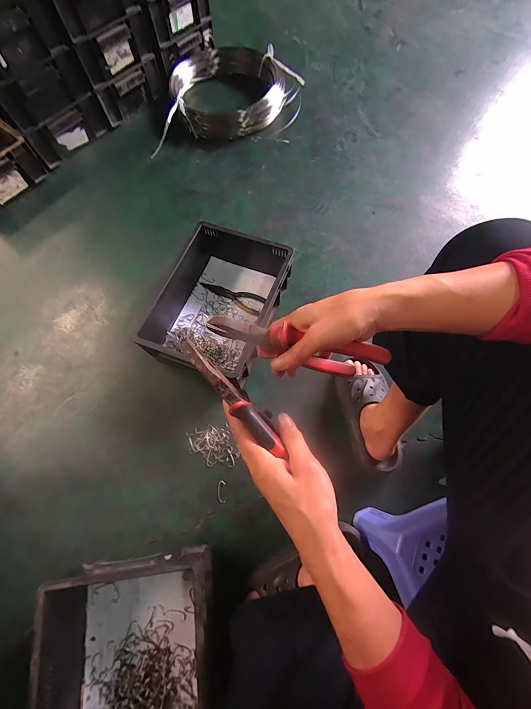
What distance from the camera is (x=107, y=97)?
37.46 inches

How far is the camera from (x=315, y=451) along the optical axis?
2.091 feet

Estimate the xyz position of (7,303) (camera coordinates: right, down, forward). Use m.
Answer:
(-0.685, -0.136, 0.802)

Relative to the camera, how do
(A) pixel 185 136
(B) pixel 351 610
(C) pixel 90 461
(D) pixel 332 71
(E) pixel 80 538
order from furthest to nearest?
(D) pixel 332 71, (A) pixel 185 136, (C) pixel 90 461, (E) pixel 80 538, (B) pixel 351 610

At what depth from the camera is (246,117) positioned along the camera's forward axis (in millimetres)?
1008

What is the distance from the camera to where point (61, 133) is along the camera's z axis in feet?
3.044

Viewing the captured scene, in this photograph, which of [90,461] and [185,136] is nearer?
[90,461]

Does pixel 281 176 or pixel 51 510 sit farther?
pixel 281 176

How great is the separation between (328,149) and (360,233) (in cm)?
33.7

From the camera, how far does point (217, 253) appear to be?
2.624ft

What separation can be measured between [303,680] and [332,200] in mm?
984

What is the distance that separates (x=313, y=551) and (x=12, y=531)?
693 millimetres

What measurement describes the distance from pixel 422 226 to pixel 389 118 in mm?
462

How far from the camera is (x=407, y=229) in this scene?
0.847 meters

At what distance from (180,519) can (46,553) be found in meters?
0.264

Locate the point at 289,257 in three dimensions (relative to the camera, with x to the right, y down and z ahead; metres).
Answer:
(0.054, -0.218, 0.679)

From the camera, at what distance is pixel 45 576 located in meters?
0.570

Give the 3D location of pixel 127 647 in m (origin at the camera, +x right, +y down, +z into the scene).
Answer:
(-0.242, 0.512, 0.529)

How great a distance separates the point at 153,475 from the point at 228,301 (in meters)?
0.437

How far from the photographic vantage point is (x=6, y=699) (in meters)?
0.506

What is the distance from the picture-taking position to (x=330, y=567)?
0.228 meters

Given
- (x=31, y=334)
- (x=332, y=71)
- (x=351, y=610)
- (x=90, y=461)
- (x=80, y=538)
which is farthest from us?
(x=332, y=71)

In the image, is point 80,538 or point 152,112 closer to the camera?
point 80,538
